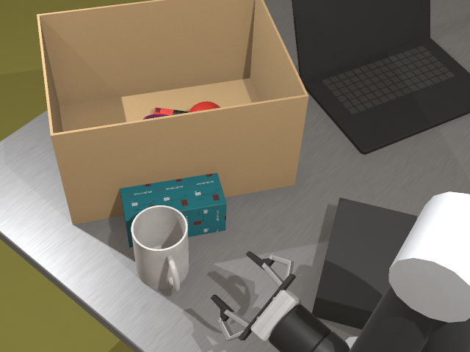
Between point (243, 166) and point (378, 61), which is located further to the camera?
point (378, 61)

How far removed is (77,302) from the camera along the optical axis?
3.599 feet

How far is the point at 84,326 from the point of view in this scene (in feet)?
6.300

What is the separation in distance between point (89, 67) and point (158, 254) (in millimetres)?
460

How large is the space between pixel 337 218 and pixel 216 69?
1.437 ft

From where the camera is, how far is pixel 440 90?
1407mm

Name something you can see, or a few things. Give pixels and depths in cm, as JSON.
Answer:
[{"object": "box", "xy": [182, 197], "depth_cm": 111.9}, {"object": "laptop", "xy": [377, 69], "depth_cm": 144.2}]

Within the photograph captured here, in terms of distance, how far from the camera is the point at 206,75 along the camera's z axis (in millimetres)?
1389

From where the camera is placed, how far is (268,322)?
2.977 ft

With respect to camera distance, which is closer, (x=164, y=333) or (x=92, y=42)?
(x=164, y=333)

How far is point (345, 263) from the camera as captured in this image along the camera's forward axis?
106.6 cm

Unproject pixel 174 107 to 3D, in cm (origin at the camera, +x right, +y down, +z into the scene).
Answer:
(-12.1, -13.7, 136.1)

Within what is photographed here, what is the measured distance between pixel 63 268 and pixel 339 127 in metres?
0.587

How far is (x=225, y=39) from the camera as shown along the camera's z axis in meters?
1.330

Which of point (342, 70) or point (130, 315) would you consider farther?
point (342, 70)

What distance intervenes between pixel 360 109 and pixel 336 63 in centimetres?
13.3

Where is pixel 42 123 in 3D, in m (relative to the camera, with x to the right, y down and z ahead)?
(-0.372, -0.102, 1.324)

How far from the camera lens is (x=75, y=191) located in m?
1.107
